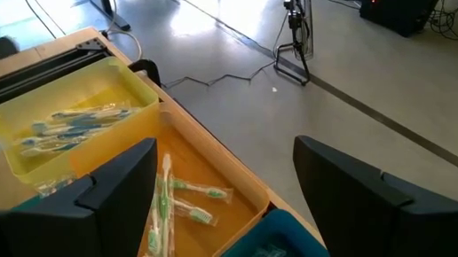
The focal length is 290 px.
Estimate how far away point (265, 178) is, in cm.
141.8
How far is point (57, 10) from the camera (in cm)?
277.9
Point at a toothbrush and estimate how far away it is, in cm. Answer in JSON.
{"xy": [199, 214], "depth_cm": 41.3}
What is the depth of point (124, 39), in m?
2.375
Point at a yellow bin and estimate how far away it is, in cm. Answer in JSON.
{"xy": [104, 83], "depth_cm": 63.6}
